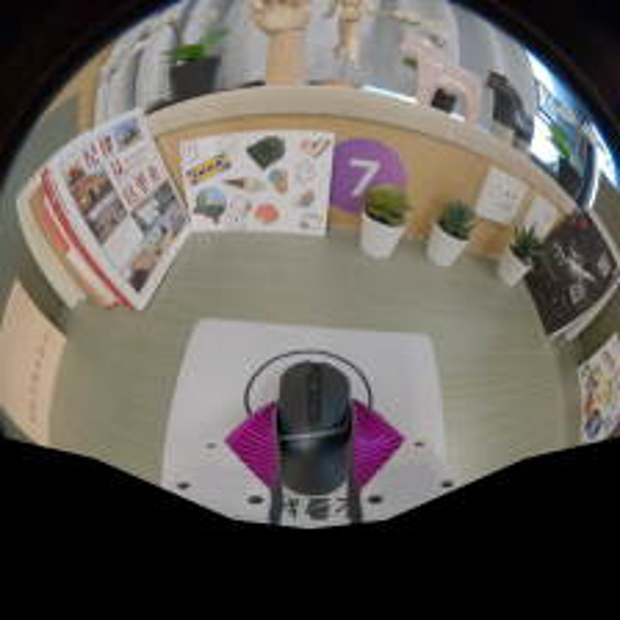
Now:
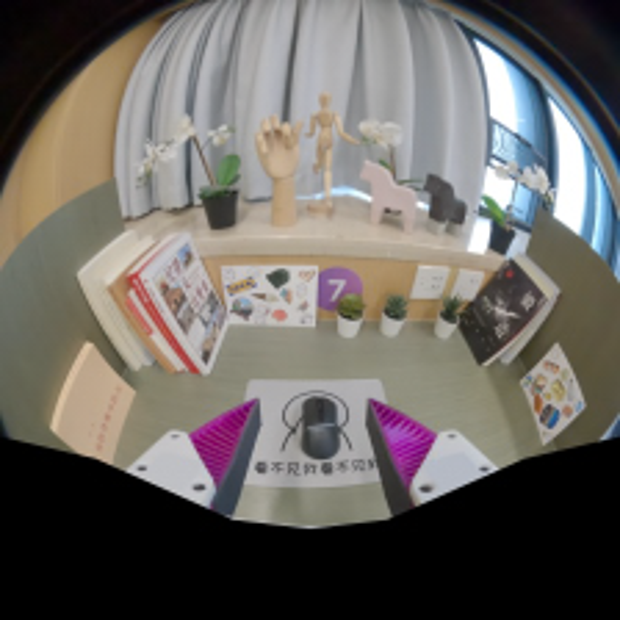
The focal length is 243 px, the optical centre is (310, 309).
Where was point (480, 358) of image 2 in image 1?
[549, 325]
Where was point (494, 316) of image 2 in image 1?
[567, 272]
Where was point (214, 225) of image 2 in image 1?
[180, 97]
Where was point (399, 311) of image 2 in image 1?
[461, 227]
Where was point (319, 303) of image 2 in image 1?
[333, 196]
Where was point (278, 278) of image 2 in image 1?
[266, 152]
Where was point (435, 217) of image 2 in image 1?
[502, 120]
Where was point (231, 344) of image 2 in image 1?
[187, 260]
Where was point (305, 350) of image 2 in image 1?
[304, 271]
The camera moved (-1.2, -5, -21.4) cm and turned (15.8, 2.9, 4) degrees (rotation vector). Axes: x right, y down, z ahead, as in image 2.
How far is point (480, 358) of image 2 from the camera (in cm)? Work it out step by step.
Match in image 1: (549, 325)
Lens distortion: too large to triangulate
Depth ≈ 46.8 cm
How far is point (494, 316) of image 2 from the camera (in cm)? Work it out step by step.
Match in image 1: (567, 272)
Lens distortion: too large to triangulate
Depth ≈ 46.3 cm
